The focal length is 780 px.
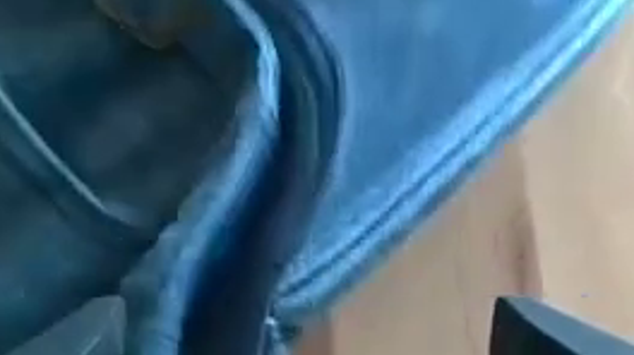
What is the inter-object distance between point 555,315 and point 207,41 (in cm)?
9.9

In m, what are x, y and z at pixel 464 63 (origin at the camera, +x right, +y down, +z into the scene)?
(0.028, -0.022, 0.154)

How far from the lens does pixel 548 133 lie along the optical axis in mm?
181

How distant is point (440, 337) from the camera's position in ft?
0.543

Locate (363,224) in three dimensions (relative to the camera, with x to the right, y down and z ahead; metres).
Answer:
(0.008, 0.008, 0.137)

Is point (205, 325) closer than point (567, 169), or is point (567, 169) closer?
point (205, 325)

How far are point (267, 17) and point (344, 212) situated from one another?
5.0cm

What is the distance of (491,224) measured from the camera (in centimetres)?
17.4

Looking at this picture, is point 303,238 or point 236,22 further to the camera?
point 236,22

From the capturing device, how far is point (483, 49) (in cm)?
15.5

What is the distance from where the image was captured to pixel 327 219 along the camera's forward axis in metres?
0.137

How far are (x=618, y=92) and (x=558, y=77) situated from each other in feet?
0.118

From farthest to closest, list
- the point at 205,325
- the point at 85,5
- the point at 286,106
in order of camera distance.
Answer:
the point at 85,5 → the point at 286,106 → the point at 205,325

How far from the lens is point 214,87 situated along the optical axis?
0.556 ft

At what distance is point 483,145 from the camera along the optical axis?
0.148 meters

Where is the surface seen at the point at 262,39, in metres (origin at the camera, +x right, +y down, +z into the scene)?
(-0.011, -0.028, 0.161)

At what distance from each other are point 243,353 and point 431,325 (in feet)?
0.178

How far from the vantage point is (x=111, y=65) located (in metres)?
0.174

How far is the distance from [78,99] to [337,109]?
61 mm

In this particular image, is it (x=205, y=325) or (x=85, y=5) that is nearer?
(x=205, y=325)

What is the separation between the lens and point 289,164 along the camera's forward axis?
0.479ft

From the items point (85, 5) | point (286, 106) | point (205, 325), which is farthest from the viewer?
point (85, 5)

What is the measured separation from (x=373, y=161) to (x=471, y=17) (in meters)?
0.039
